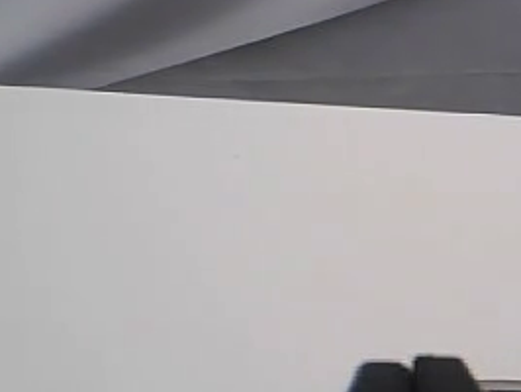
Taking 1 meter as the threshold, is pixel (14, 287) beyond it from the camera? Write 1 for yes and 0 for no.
0
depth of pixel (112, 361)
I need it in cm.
42.4 centimeters
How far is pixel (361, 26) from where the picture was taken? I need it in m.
1.097 meters
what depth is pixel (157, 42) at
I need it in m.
1.157 meters
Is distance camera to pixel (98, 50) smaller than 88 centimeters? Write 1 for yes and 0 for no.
0
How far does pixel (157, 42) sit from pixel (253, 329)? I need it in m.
0.765 meters
